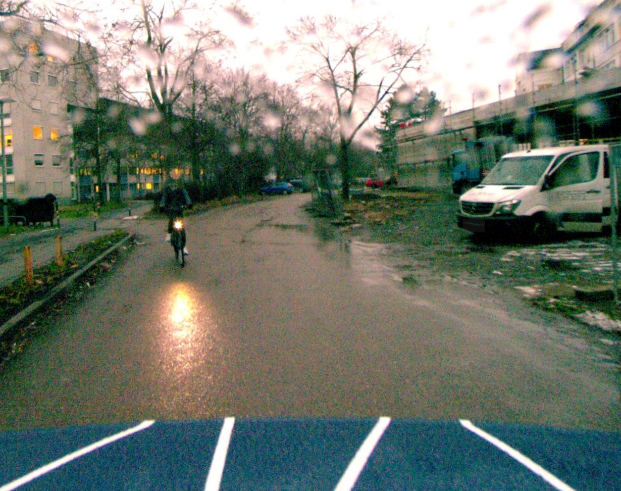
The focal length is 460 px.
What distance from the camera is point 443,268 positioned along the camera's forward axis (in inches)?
370

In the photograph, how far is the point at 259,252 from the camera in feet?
37.8

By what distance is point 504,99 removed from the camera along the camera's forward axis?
28.0 metres

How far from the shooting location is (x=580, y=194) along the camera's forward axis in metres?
11.1

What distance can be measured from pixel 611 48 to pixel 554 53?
77.1ft

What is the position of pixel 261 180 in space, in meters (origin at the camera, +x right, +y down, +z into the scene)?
(-6.40, -8.21, 56.59)

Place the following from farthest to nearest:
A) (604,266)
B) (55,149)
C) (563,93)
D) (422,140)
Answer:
(55,149)
(422,140)
(563,93)
(604,266)

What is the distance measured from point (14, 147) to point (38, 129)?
662cm

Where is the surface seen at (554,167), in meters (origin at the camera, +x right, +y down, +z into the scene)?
(6.54, -2.24, 13.88)

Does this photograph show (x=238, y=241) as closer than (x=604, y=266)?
No

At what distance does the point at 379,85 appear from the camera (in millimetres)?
24163

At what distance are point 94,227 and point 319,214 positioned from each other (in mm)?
9992

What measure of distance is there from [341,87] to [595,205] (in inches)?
664

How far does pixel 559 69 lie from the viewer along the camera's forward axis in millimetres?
73864

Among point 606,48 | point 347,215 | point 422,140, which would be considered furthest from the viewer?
point 606,48

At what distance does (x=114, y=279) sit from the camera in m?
8.14

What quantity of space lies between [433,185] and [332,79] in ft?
58.6

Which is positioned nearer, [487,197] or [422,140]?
[487,197]

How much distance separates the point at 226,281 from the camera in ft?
26.7

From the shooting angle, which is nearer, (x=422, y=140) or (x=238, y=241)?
(x=238, y=241)

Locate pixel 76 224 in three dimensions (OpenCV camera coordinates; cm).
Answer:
(-1087, -93, 1981)

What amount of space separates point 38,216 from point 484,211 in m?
16.3

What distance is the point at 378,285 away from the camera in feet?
26.2
